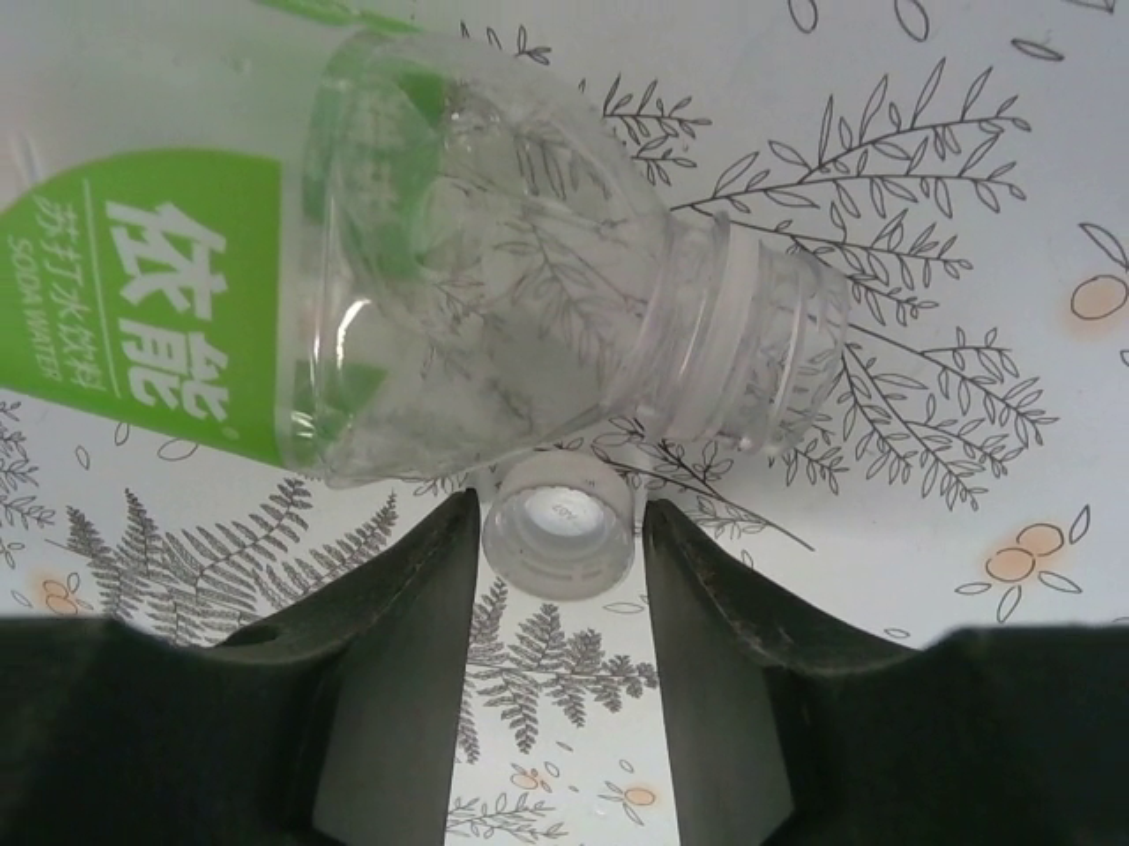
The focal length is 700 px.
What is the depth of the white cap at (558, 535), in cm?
15.4
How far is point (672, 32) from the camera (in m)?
0.106
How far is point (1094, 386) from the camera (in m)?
0.124
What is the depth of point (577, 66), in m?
0.109
